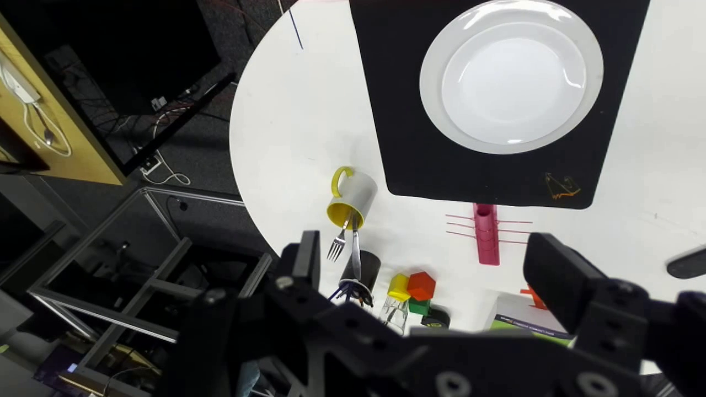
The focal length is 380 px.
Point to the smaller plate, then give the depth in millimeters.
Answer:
(513,82), 549 millimeters

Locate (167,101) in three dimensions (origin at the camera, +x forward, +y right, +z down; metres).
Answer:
(1.416, -0.675, -0.361)

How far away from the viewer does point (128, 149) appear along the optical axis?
242.3 centimetres

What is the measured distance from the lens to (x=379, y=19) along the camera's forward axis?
56.5 centimetres

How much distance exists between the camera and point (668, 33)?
0.457 m

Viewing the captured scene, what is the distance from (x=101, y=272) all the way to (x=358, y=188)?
13.257 feet

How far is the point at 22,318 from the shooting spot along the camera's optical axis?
3.456 m

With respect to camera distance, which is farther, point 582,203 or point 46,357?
point 46,357

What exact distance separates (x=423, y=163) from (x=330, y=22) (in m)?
0.300

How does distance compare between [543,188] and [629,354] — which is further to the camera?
[543,188]

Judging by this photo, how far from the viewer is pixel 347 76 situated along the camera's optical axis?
654 millimetres

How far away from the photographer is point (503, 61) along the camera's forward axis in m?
0.534

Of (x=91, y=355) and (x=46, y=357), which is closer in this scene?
(x=91, y=355)

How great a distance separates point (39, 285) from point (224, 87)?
1559mm

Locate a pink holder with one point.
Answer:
[487, 237]

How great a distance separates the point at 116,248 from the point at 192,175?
1.858 m

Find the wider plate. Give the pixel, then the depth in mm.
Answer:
(432, 82), 579 mm

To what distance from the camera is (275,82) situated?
71.7cm

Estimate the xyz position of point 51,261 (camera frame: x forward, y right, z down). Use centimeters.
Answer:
(363.6, -285.1, 61.3)

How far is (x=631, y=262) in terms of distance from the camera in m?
0.718
